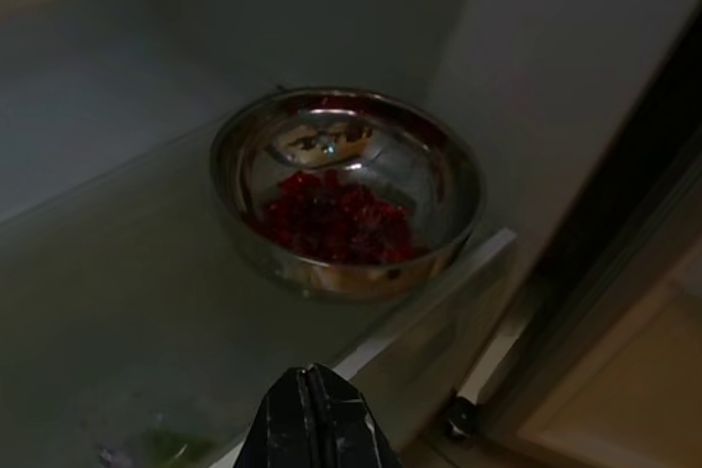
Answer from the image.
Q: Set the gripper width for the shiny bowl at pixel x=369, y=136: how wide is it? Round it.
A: Roughly 17 centimetres.
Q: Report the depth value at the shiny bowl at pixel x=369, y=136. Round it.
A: Close to 42 centimetres.
